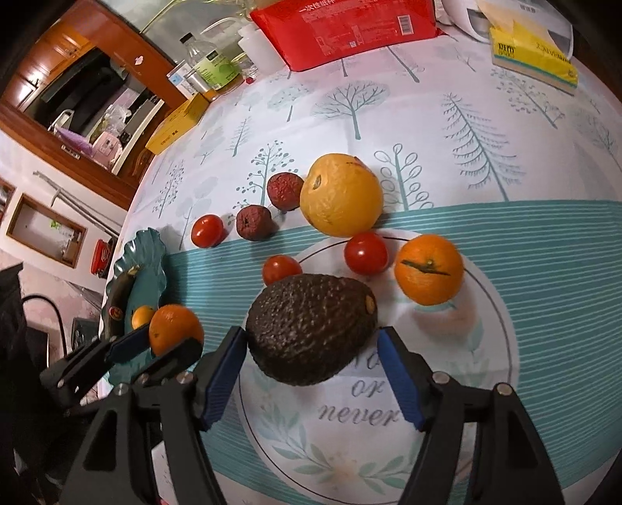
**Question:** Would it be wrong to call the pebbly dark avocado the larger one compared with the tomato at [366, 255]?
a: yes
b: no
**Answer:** b

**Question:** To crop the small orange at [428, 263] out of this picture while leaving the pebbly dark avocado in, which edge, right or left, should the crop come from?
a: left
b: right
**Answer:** b

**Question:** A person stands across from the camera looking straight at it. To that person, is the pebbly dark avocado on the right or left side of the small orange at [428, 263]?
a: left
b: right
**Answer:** b

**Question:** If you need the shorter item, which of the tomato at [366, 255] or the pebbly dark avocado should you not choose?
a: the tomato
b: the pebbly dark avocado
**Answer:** b

